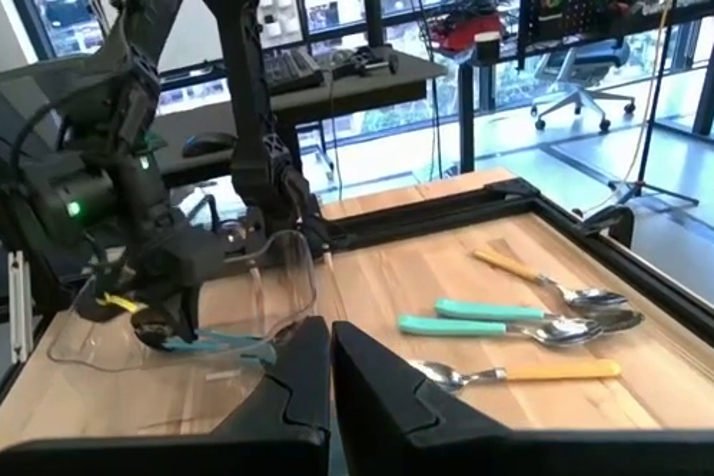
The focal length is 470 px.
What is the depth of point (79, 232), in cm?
38.8
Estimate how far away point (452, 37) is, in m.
2.308
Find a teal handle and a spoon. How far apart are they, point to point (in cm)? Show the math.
Teal handle: at (418, 326), depth ≈ 49.7 cm
Spoon: at (593, 298), depth ≈ 47.5 cm
Difference in the image plane ≈ 17.8 cm
Depth difference = 49.7 − 47.5 = 2.2 cm
Total distance = √(difference in the image plane² + depth difference²) = √(17.8² + 2.2²) = 17.9 cm
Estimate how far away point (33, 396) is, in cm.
52.9
